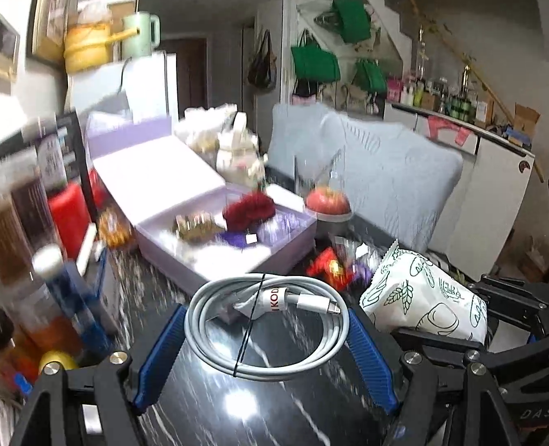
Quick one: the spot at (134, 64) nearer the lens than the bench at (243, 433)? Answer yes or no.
no
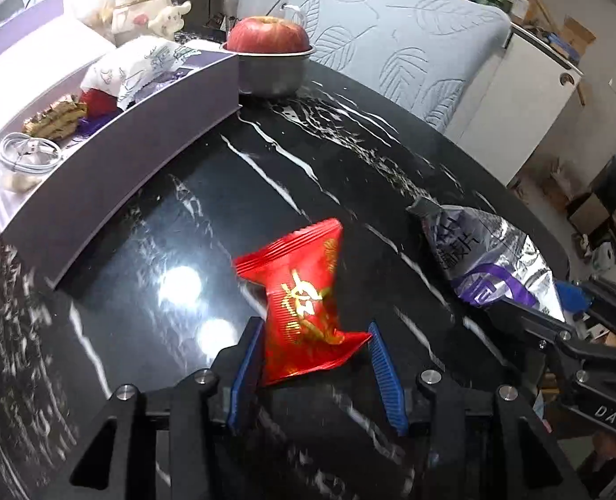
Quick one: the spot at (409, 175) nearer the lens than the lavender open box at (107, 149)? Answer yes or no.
no
